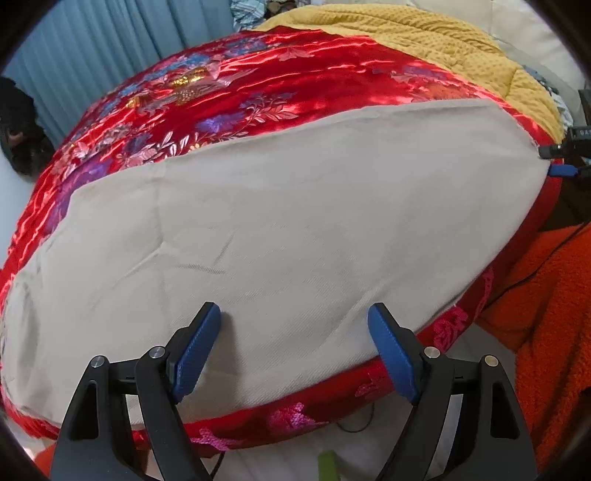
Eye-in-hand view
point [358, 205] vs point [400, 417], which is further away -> Point [400, 417].
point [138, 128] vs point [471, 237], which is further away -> Point [138, 128].
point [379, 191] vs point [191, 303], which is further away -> Point [379, 191].
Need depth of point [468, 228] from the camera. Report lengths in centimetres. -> Looks like 11.8 cm.
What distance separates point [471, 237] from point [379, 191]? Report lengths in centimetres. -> About 7.2 cm apart.
